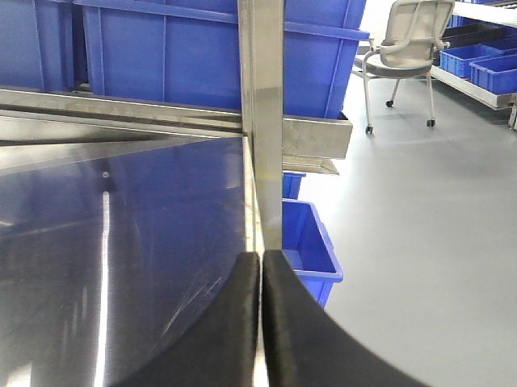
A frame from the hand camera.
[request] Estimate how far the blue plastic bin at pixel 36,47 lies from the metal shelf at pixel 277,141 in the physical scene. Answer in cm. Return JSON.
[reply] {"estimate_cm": 41.5}
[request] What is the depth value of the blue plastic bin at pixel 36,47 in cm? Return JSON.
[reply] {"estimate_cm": 64.7}
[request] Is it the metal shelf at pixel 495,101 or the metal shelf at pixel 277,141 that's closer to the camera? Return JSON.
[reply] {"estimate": "metal shelf at pixel 277,141"}
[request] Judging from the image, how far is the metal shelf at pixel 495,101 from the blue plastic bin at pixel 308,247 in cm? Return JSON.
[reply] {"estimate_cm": 228.8}
